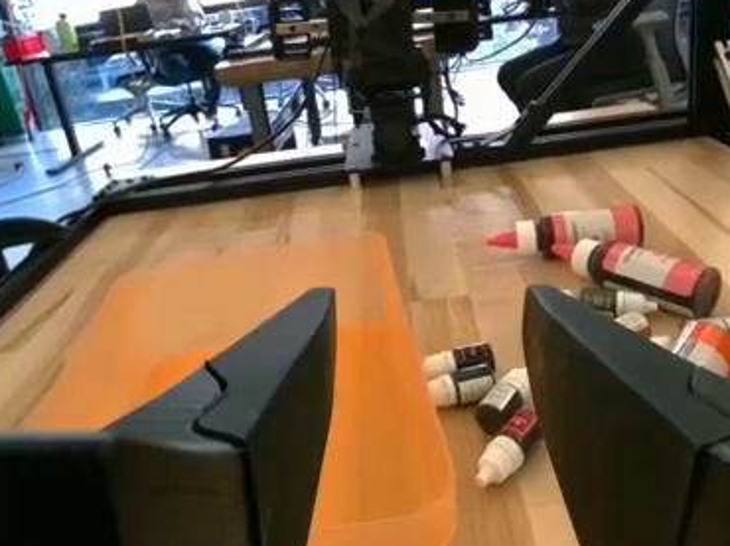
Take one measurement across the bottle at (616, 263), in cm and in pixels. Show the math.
True size ≈ 12.2 cm
Endpoints: (558, 244), (717, 297)
Size in pixels = sqrt((717 - 558)^2 + (297 - 244)^2) = 168 px
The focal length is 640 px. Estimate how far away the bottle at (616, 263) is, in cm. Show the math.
Distance from the camera = focal length * true size / size in pixels = 640 * 12.2 / 168 = 46.5 cm
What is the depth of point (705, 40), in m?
0.70
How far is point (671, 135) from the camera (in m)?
0.74
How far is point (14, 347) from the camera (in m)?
0.50
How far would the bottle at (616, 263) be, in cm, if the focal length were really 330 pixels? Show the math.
Distance from the camera = focal length * true size / size in pixels = 330 * 12.2 / 168 = 24.0 cm
